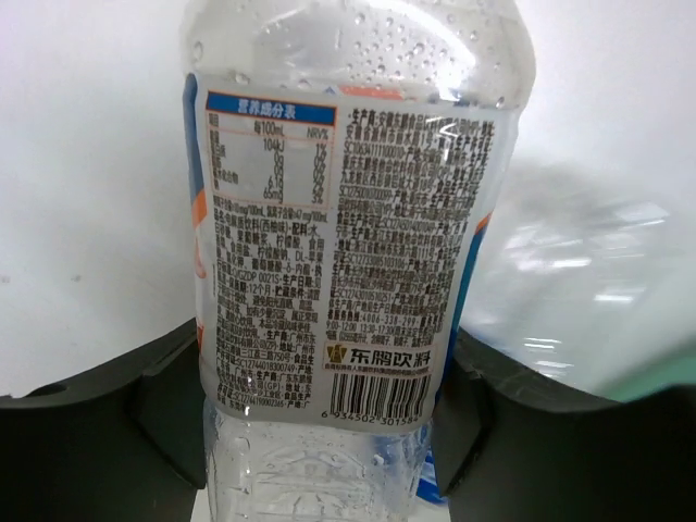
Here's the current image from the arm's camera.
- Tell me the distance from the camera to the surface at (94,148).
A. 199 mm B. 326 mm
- A
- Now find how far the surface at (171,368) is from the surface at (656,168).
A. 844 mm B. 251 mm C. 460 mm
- B
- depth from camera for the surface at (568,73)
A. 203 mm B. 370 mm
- A
